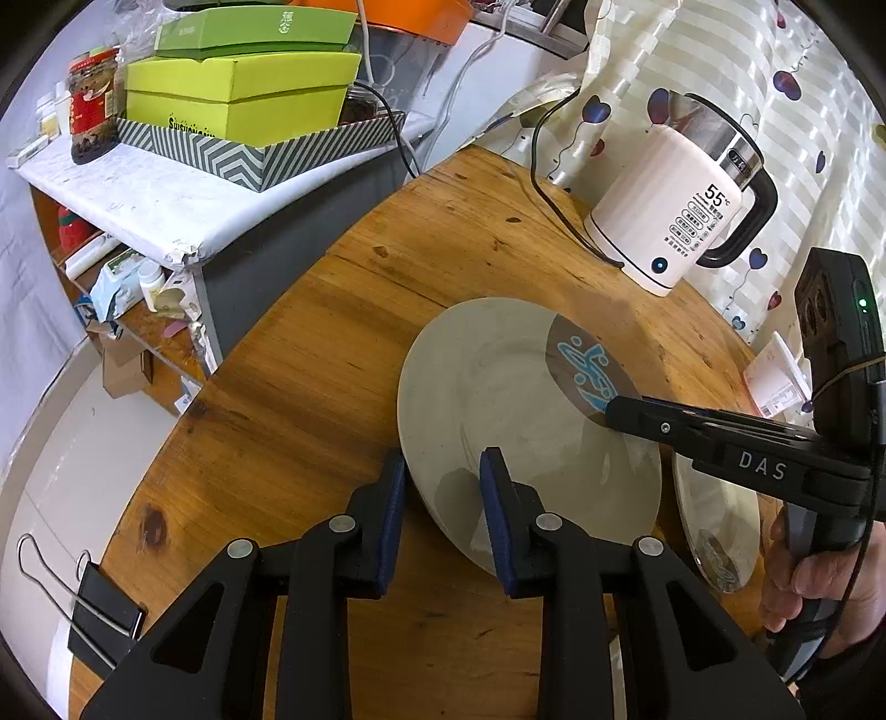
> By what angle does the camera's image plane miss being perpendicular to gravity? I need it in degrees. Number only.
41
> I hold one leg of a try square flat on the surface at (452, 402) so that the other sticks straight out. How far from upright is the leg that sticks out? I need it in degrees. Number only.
23
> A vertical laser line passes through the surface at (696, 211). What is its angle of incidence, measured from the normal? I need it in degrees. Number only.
89
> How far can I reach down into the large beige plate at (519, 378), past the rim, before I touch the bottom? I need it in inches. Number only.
0.5
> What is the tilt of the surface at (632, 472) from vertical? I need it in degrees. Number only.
73
